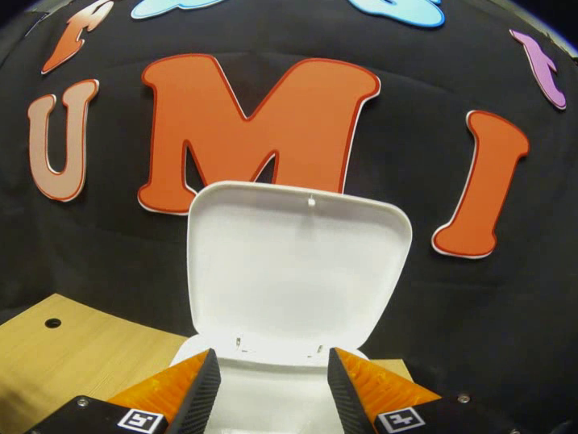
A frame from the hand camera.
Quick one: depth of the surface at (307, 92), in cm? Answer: 31.4 cm
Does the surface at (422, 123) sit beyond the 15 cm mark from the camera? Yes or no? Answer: yes
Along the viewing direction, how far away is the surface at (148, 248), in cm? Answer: 43.1 cm
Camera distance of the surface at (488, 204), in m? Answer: 0.341 m
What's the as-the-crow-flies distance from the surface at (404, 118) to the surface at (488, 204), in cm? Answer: 21.7 cm
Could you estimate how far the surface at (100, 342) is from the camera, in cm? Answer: 42.3 cm
